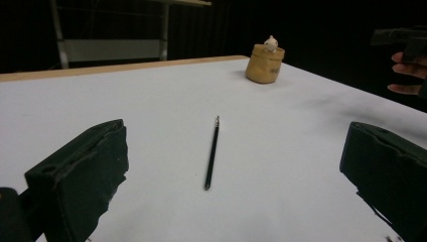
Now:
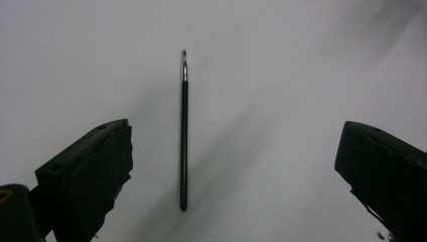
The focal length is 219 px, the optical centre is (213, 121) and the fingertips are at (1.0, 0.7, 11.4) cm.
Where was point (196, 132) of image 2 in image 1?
[224, 150]
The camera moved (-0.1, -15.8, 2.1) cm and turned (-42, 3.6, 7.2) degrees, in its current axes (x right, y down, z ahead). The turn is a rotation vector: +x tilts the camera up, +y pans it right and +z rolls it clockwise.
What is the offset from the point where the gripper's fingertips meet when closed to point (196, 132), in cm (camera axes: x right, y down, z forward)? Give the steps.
Same point in image 1: (224, 150)
Lens distortion: small
Corrected for the turn = (224, 150) rotated by (42, -3.6, -7.2) degrees = (203, -30)
Shift in y = -30 − 132 = -162 px
Pixels from centre = -30 − 121 = -151 px
Depth = (focal length × move down − pixels from centre × move ahead) / shift = (219 × (-15.8) − (-151) × 2.1) / (-162) = (-3460.2 − (-317.1)) / (-162) = -3143.1 / (-162) = 19.4 cm
Right of the camera = (x − centre x) × depth / focal length = (196 − 213) × 19.4 / 219 = -1.5 cm
Down from the camera = (y − centre y) × depth / focal length = (132 − 121) × 19.4 / 219 = 1.0 cm
Offset = (right, down, depth) − fingertips = (-1.5, 1.0, 19.4) − (1.0, 0.7, 11.4) = (-2.5, 0.3, 8.0) cm
Would closing now pinch that exact spot? no
